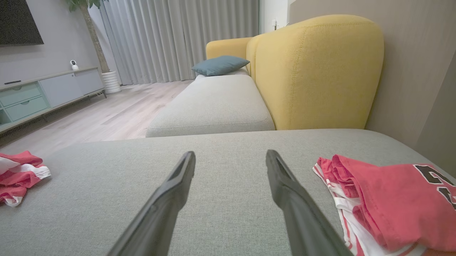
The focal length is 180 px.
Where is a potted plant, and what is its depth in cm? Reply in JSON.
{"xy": [111, 88], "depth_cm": 310.1}
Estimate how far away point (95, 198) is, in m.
0.33
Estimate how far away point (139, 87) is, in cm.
352.6
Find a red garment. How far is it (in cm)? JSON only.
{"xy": [404, 212], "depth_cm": 21.3}
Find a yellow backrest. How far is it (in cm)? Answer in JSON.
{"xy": [317, 63], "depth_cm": 53.3}
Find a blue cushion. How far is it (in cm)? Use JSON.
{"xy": [221, 65], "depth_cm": 170.1}
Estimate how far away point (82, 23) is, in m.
2.77
